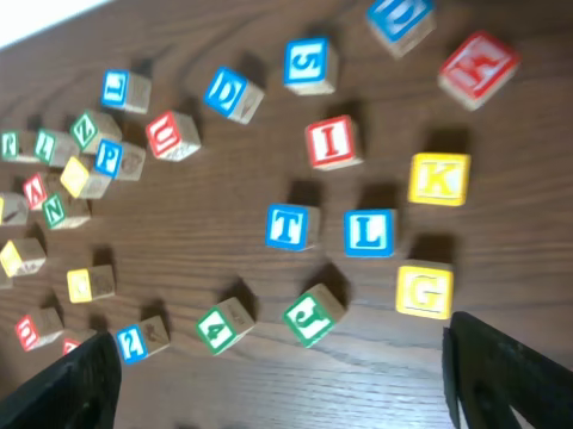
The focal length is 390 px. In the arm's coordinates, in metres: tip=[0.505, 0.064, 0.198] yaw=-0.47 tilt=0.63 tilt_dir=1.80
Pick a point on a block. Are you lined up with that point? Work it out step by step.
Block: at (480, 67)
Where the gripper would land if lowered straight down: (390, 273)
Gap right in the picture ≈ 0.056 m
Gap up in the picture ≈ 0.126 m
Picture right, in the arm's axes = (cos(yaw), sin(yaw)) = (cos(-0.47), sin(-0.47)) = (0.892, -0.453)
Picture up, in the arm's axes = (-sin(yaw), cos(yaw)) = (0.453, 0.892)
Move = gap right × picture right + gap up × picture up = 0.056 × (0.892, -0.453) + 0.126 × (0.453, 0.892) = (0.107, 0.087) m
New position = tip + move = (0.505, 0.064) + (0.107, 0.087) = (0.612, 0.151) m
Distance to move = √(0.107² + 0.087²) = 0.138 m
Lined up (within 0.02 m)? 0.138 ≥ 0.02, so no
